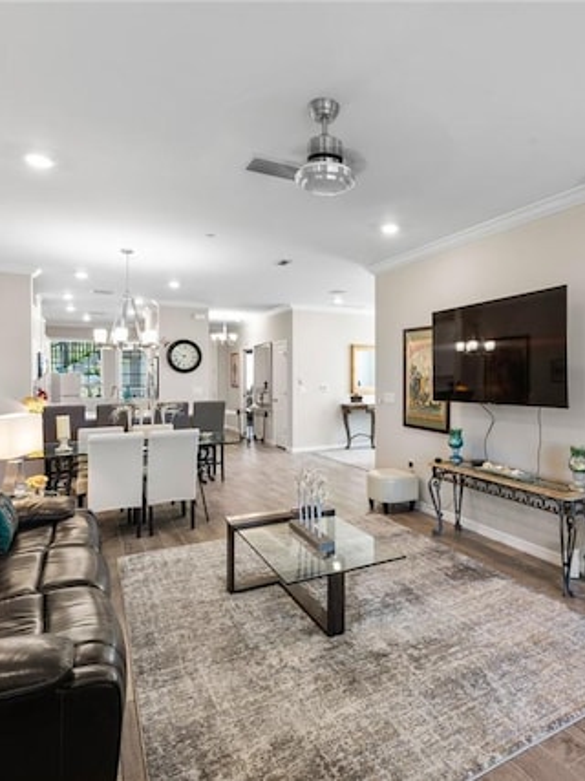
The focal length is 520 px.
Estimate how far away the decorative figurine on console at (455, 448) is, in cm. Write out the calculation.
Endpoints: (455, 427), (455, 464)
Real span ~ 31.3 cm
Span in pixels = 464 - 427 = 37 px
Distance = focal length * real span / span in pixels = 520 * 31.3 / 37 = 439.9 cm
